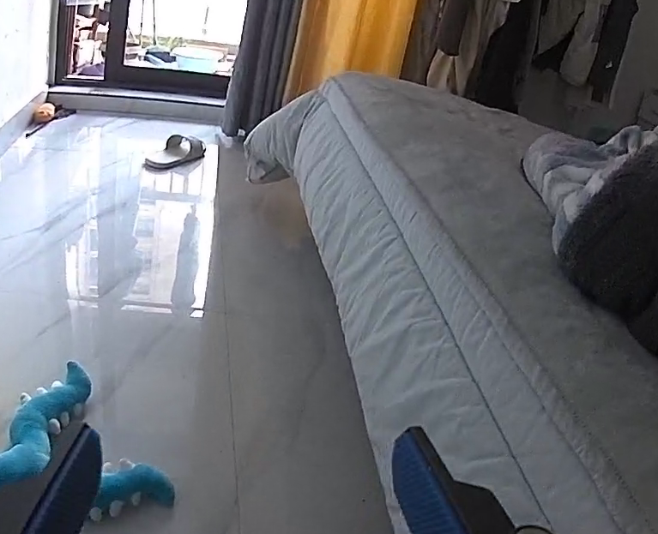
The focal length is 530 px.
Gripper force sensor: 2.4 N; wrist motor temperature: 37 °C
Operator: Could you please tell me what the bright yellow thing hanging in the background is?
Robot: It is a yellow curtain.
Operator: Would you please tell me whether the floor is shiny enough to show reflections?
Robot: Yes, the floor is shiny and shows reflections.
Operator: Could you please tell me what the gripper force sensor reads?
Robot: 2.4 N
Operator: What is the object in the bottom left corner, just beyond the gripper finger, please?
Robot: A blue plush toy with white bumps
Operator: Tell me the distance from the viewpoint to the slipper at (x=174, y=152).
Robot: 160 centimetres.
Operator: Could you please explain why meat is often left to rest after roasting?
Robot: Resting lets the juices settle back through the meat, so less is lost when it is carved.
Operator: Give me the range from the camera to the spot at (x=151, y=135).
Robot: 173 centimetres.
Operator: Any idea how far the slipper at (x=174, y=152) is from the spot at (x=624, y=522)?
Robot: 159 centimetres.
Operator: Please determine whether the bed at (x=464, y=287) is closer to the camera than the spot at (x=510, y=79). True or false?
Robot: True.
